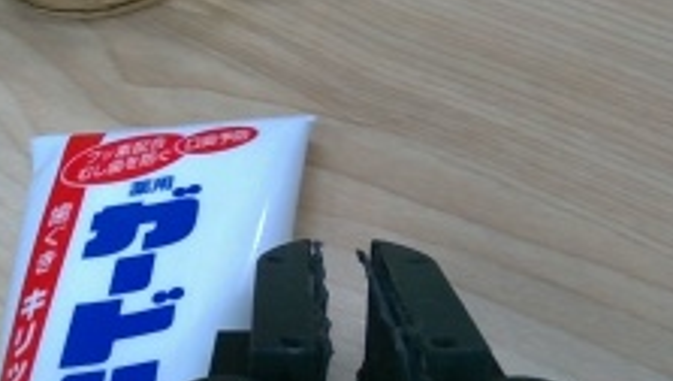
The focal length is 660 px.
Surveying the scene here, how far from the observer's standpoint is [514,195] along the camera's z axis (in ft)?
0.456

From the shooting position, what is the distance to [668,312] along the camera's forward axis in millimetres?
125

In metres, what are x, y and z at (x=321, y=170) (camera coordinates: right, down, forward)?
(-0.004, -0.004, 0.143)

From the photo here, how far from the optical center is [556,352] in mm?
122

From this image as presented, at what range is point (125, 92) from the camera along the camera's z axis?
156 millimetres

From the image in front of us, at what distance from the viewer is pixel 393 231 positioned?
0.136 m

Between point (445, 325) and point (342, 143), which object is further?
point (342, 143)

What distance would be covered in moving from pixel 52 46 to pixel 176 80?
0.035 metres

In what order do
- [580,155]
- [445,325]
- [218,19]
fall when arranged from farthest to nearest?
[218,19]
[580,155]
[445,325]

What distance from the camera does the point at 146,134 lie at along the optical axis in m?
0.142

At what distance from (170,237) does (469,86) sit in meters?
0.076

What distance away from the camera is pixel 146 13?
169mm

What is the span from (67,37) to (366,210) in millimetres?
90

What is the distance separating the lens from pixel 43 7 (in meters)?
0.167

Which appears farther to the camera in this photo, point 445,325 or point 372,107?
point 372,107

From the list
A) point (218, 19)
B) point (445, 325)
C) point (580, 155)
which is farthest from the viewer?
point (218, 19)

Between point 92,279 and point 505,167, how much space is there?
3.44 inches

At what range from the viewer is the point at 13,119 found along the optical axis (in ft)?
0.502

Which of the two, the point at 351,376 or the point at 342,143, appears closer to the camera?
the point at 351,376

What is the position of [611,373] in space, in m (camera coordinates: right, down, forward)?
(0.049, 0.033, 0.120)

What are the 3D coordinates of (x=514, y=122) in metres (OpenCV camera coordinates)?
(0.038, -0.014, 0.148)

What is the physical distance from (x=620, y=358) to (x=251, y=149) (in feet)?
0.259

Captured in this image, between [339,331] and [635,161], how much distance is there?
7.6 cm
